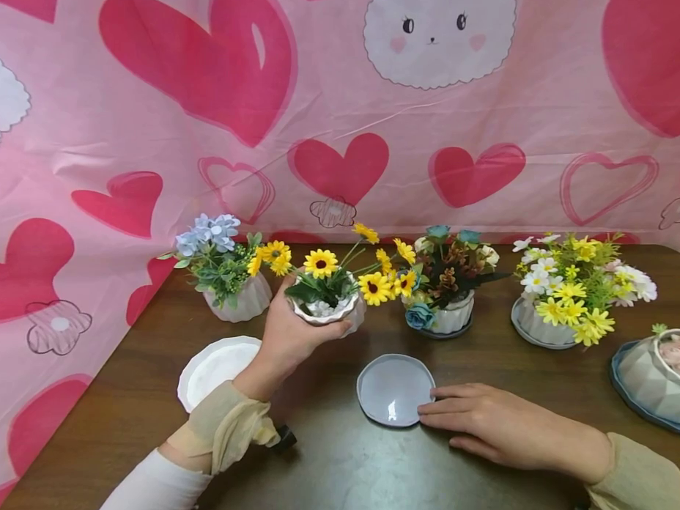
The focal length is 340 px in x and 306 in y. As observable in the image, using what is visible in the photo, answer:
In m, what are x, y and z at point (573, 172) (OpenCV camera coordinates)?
(0.377, -0.149, 0.517)

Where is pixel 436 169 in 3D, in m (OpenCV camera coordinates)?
(0.157, -0.154, 0.540)

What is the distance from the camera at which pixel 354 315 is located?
16.49 inches

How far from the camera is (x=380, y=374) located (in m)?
0.482

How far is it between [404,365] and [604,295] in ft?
0.915

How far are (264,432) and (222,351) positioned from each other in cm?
20.6

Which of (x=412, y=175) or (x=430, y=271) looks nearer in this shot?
(x=430, y=271)

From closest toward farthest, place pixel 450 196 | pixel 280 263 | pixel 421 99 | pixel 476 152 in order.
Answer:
1. pixel 280 263
2. pixel 421 99
3. pixel 476 152
4. pixel 450 196

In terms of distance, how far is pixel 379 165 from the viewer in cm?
54.1

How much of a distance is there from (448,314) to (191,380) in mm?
392

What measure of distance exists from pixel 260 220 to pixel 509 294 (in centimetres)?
48.9

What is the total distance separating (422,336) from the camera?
21.00 inches

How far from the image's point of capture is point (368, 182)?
570 millimetres

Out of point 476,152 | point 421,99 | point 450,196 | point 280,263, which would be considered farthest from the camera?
point 450,196

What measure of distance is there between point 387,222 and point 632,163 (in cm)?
40.6

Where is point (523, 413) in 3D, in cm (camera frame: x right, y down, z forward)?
(19.4, 18.6, 34.1)

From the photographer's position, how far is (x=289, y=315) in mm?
403

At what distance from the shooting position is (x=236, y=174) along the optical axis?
605 millimetres

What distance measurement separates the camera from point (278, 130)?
507 mm

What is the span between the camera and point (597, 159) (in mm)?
496

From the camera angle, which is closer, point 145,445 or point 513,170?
point 145,445

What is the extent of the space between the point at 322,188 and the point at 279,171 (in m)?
0.078

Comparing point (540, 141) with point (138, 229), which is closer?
point (540, 141)
